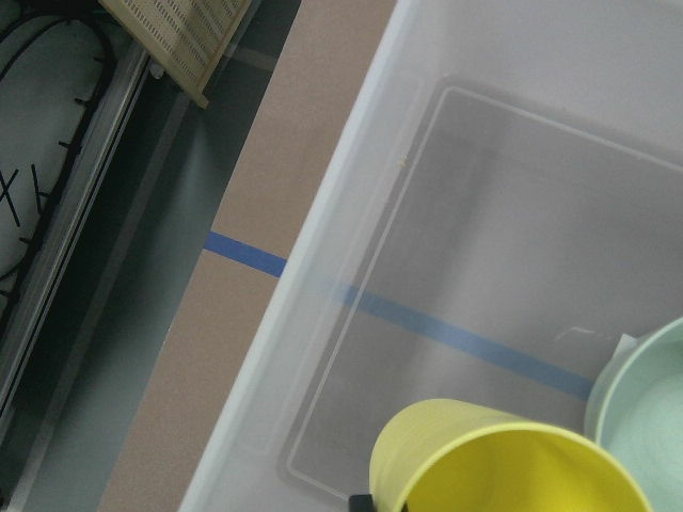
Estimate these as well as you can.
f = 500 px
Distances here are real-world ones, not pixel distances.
- Checking: how far is pixel (303, 398) from pixel (124, 367)?
- around 104.3 centimetres
- Depth of pixel (106, 134) from the viewer?
- around 105.2 centimetres
- Which one's further back, pixel (124, 367) or pixel (453, 335)?
- pixel (124, 367)
